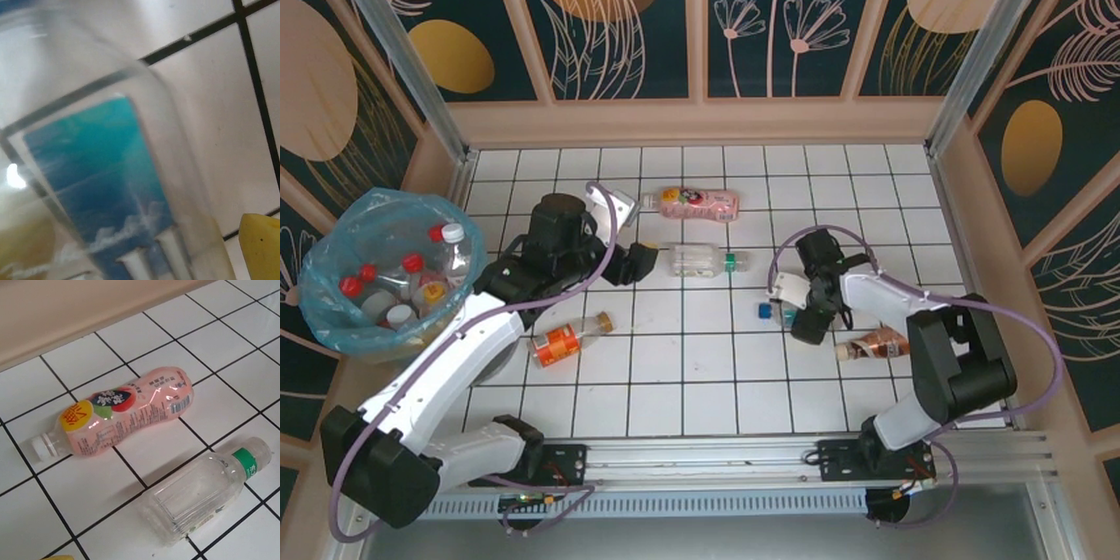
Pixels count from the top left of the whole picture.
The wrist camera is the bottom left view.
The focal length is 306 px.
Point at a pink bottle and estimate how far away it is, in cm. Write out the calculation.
Location: (124, 413)
Edge pixels: (35, 453), (189, 380)
Span in pixels = √((189 - 35)² + (453 - 380)²) = 170 px
True span ≈ 20.5 cm
Depth = focal length × true span / span in pixels = 306 × 20.5 / 170 = 36.9 cm
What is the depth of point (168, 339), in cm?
51.8
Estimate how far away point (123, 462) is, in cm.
39.1
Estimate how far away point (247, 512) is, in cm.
36.2
